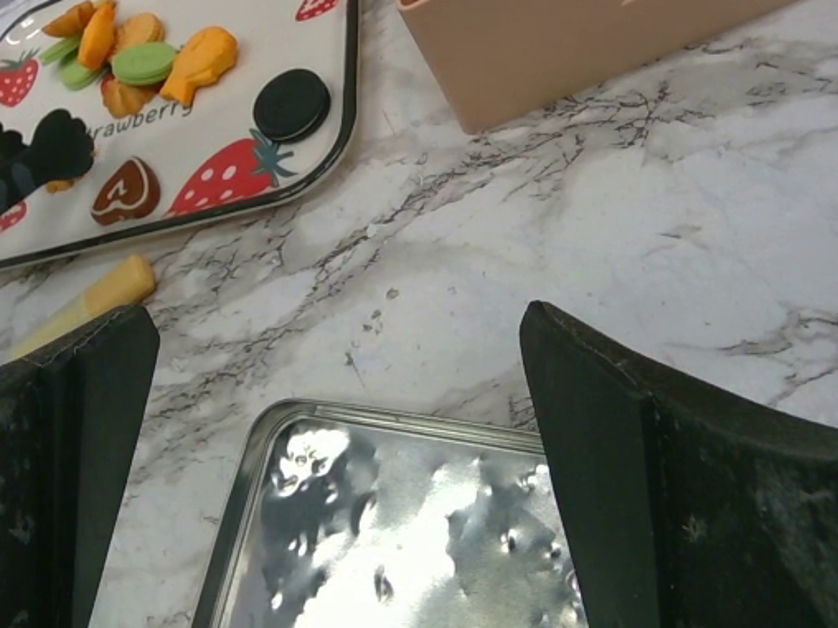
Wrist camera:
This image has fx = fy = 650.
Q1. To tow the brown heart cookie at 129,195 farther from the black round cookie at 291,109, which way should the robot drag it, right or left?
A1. left

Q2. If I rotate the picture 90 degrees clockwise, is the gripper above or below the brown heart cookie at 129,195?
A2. below

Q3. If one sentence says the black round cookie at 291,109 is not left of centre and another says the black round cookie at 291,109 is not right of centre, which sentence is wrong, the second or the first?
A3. the first

